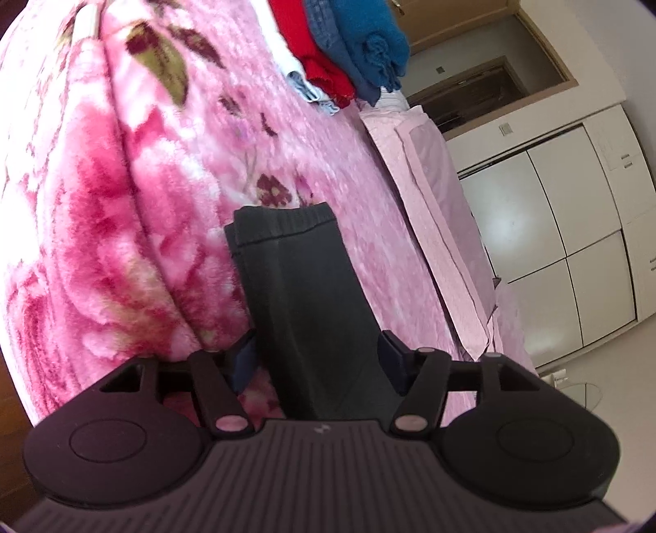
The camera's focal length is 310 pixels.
The z-distance from the camera to the spot at pixel (91, 215) is ninety-one millimetres.
In camera coordinates, the spot at pixel (294, 352) has a depth of one hundred forty-four millimetres.
Looking through the camera, the spot at pixel (522, 175) is about one thousand seven hundred seventy-six millimetres away.
The spot at pixel (539, 216) sits one thousand seven hundred seventy-three millimetres from the camera.
The distance between the camera and the spot at pixel (534, 148) comes out to one thousand six hundred ninety-six millimetres.
The spot at pixel (383, 242) lies at a distance from the spot at pixel (294, 352) of about three hundred seventy-six millimetres.
The spot at pixel (383, 242) is at a depth of four hundred ninety-four millimetres.
The spot at pixel (351, 249) sits three hundred twenty-six millimetres from the camera.
